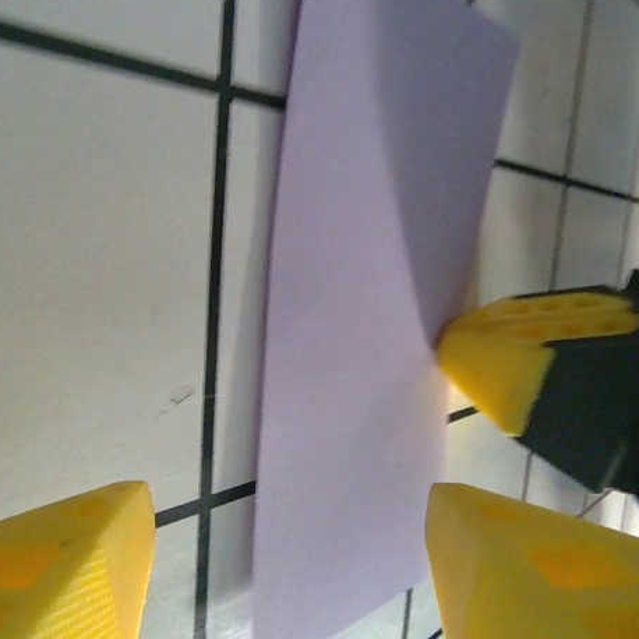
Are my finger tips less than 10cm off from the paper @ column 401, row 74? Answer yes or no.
No
